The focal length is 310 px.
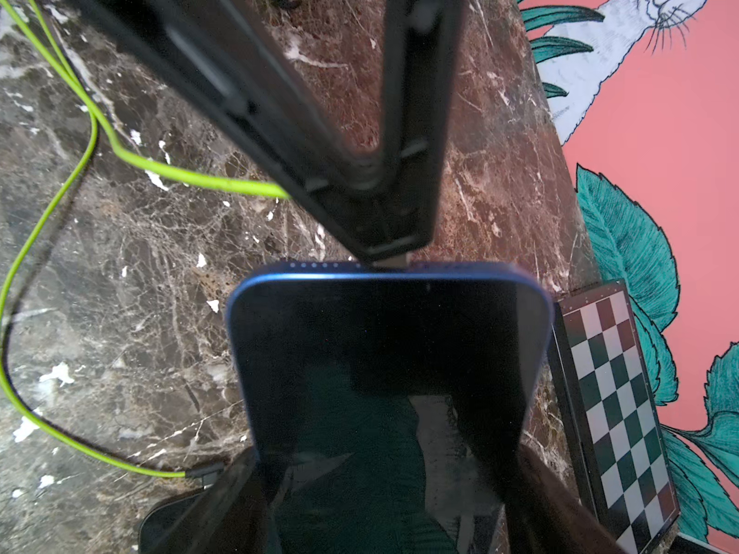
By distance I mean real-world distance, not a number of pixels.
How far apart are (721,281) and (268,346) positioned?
51.1 centimetres

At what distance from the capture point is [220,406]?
0.658ft

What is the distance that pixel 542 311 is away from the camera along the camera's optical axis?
64 mm

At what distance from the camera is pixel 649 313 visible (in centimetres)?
40.9

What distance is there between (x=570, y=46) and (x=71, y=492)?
625mm

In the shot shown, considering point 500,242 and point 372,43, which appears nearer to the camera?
point 372,43

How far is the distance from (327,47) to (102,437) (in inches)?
12.05

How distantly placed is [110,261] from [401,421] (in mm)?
200

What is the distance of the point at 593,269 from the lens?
1.326 ft

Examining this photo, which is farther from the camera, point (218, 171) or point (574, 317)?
point (574, 317)

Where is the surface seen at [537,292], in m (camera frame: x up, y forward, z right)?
(-0.003, 0.063, 0.035)

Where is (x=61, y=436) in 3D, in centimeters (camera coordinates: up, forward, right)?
(-7.7, 16.5, -15.9)

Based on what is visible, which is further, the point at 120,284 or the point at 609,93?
the point at 609,93

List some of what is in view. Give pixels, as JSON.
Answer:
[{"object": "flat phone", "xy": [167, 523]}]

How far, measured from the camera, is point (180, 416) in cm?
19.1

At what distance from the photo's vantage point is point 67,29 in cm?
19.7

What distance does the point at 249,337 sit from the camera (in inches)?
2.66

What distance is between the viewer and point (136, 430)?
0.182 meters
